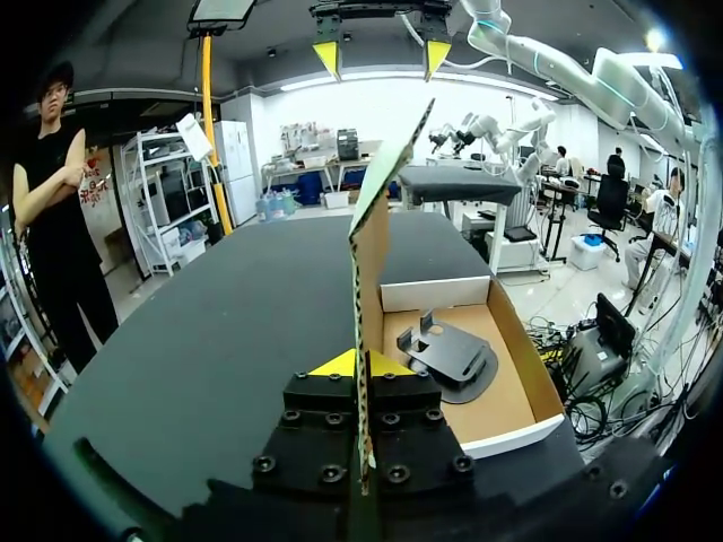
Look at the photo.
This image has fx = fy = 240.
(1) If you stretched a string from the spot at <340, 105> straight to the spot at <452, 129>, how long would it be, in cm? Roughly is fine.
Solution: 323 cm
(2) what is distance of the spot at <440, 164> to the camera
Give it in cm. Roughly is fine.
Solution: 355 cm
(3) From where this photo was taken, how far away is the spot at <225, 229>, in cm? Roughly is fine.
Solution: 95 cm
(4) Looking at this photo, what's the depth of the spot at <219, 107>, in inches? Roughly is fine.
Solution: 138 in
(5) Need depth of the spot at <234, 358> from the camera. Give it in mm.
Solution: 230 mm
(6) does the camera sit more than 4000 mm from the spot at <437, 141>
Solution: nope
